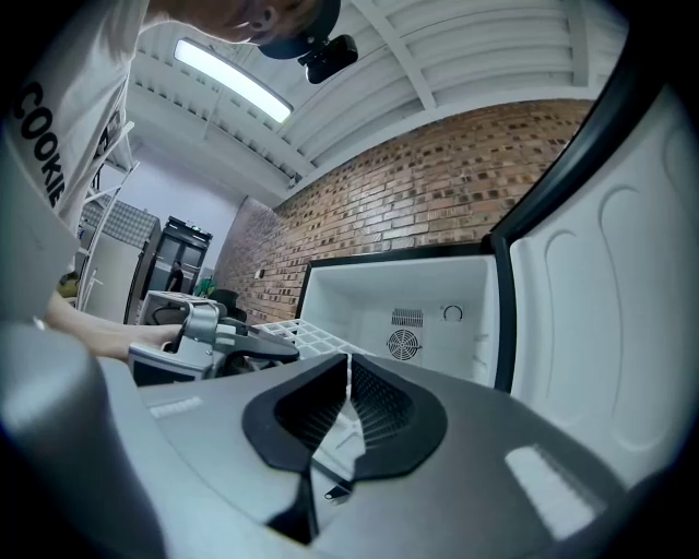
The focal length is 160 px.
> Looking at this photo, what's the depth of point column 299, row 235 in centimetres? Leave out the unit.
138.2
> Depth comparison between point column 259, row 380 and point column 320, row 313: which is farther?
point column 320, row 313
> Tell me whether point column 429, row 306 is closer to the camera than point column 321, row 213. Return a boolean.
true
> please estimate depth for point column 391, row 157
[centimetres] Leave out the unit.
96.8
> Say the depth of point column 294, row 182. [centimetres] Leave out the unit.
198.1
